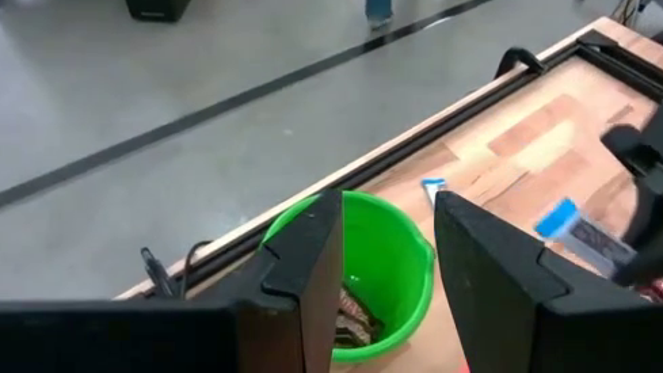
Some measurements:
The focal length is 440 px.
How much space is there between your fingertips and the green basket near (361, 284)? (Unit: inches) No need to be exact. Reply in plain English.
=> Around 17 inches to the green basket near (361, 284).
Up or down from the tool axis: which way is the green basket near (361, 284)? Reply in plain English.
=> Shift down.
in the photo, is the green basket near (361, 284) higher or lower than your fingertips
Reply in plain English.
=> The green basket near (361, 284) is lower in the photo.
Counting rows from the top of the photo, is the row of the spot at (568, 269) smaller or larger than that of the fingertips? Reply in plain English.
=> The row number is larger for the spot at (568, 269).
